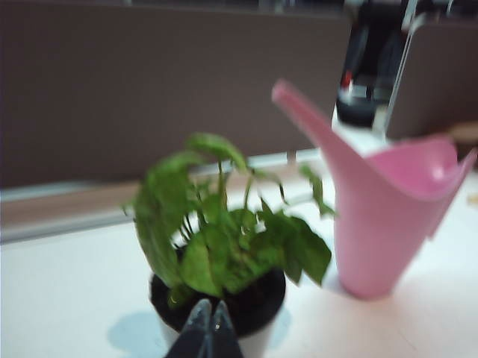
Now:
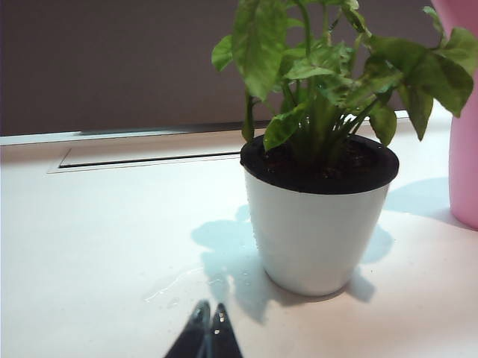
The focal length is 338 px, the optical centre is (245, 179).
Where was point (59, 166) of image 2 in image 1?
out of view
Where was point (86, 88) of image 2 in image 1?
out of view
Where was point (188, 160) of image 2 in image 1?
[103, 230]
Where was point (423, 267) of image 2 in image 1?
[314, 348]
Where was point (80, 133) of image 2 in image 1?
out of view
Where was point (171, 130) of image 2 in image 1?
[84, 188]
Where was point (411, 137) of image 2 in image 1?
hidden
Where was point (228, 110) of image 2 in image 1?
[144, 166]
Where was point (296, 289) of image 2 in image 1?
out of view
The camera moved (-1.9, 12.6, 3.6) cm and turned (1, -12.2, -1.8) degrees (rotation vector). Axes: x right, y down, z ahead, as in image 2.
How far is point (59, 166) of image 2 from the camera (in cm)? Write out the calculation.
Same point in image 1: out of view, so can't triangulate
Estimated depth: about 56.8 cm
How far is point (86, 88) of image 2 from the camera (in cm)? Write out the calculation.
Same point in image 1: out of view, so can't triangulate
Estimated depth: about 63.1 cm
